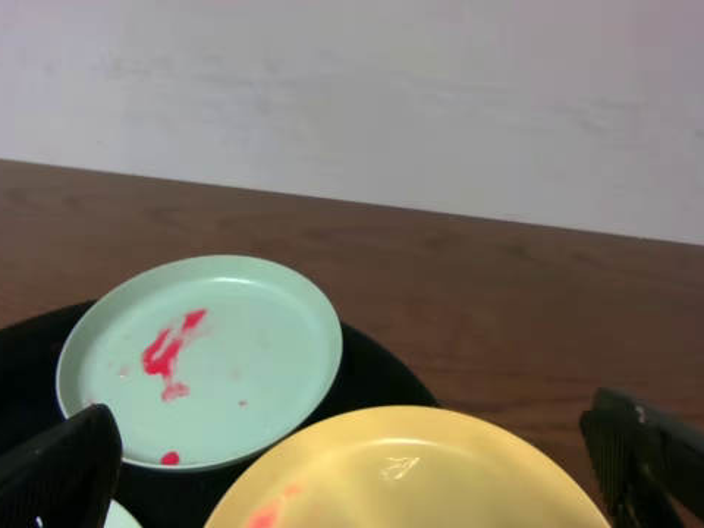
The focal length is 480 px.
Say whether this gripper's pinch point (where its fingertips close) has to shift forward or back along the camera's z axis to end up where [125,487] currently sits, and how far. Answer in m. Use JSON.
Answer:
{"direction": "forward", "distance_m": 0.163}

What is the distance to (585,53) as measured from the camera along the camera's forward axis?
1.735 ft

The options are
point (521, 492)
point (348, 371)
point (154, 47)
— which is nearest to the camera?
point (521, 492)

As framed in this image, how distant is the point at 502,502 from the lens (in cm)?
24.5

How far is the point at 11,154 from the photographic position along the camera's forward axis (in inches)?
26.15

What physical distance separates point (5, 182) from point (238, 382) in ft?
1.665

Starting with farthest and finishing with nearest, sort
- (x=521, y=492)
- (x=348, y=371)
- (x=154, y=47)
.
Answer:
(x=154, y=47) > (x=348, y=371) > (x=521, y=492)

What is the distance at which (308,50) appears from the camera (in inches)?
21.46

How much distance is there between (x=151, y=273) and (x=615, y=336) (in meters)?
0.400

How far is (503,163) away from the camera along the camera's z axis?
0.597 m

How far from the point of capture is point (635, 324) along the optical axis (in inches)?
17.62

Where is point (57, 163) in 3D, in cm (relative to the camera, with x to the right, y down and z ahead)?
(-41.8, -14.3, 66.0)

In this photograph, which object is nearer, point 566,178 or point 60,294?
point 60,294

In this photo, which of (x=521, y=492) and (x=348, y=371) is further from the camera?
(x=348, y=371)

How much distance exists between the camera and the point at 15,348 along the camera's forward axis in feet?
1.066

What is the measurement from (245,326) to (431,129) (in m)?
0.356

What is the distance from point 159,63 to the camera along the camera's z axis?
570 millimetres

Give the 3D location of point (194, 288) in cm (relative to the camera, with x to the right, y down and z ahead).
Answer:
(-12.5, 1.9, 37.3)

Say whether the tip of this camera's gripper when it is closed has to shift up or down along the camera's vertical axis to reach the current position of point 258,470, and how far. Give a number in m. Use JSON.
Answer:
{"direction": "down", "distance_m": 0.076}

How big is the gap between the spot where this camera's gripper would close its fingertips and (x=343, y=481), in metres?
0.184

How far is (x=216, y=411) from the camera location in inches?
11.73

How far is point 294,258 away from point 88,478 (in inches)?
16.13

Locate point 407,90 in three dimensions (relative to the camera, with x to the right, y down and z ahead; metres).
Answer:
(0.064, -0.203, 0.557)

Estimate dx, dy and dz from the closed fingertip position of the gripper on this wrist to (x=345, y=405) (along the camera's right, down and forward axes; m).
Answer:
(-0.002, 0.060, 0.222)

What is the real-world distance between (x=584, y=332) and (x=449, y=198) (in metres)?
0.256

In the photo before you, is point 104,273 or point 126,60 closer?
point 104,273

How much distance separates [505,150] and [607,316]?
0.237 meters
